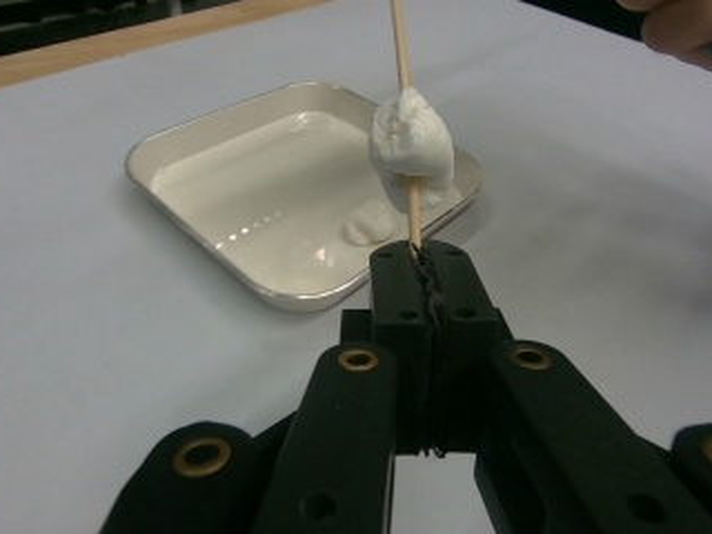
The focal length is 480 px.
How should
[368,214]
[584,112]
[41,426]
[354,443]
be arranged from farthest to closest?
[584,112] → [368,214] → [41,426] → [354,443]

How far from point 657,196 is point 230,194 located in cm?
25.7

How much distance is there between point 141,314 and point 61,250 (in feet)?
0.198

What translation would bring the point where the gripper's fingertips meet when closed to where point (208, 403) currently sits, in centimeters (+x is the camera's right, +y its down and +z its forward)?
(-6.9, 4.9, 7.1)

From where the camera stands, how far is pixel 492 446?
7.5 centimetres

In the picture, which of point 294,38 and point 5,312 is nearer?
point 5,312

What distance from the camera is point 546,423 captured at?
0.059 meters

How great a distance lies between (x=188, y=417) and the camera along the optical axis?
0.179 metres

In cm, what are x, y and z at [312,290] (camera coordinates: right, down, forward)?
(-2.0, 1.1, 22.2)

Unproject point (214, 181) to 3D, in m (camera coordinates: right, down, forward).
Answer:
(-0.079, -0.048, 0.272)

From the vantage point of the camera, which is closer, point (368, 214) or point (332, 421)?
point (332, 421)

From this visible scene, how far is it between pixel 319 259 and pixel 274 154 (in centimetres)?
9.2

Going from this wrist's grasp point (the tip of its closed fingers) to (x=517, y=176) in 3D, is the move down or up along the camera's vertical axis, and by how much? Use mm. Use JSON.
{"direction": "up", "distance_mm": 58}

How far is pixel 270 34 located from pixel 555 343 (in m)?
0.355

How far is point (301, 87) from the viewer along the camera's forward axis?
12.65 inches

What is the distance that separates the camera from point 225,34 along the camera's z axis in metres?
0.415

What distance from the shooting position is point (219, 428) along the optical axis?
0.063 metres

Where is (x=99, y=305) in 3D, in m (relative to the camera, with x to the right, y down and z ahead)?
(-0.111, 0.017, 0.211)

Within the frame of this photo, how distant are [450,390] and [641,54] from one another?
1.629 feet

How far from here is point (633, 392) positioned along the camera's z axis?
19.6cm

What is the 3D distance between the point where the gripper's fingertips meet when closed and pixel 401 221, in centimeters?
14.9

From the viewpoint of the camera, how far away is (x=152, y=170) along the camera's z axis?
269mm

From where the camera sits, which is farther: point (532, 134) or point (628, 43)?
point (628, 43)

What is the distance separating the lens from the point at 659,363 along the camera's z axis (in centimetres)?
20.7

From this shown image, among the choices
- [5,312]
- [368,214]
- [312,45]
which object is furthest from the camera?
[312,45]

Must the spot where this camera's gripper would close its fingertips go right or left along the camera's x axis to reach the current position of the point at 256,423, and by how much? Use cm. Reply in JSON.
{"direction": "left", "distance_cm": 4.9}

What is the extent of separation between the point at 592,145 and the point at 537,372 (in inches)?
12.20
